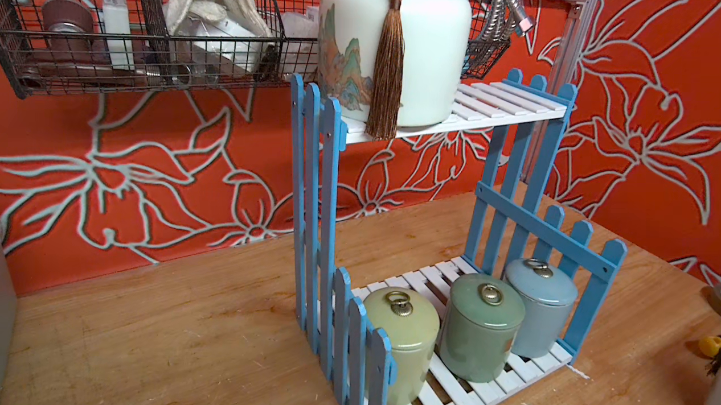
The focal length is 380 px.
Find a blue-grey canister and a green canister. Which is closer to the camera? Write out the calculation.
Blue-grey canister: at (542, 284), depth: about 43.2 cm
Green canister: at (485, 317), depth: about 39.0 cm
Comparison: 39.0 < 43.2
Closer: green canister
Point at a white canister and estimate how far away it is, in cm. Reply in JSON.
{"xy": [435, 11], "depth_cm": 27.7}
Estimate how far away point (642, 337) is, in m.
0.533
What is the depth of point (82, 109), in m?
0.473
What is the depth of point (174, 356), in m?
0.442
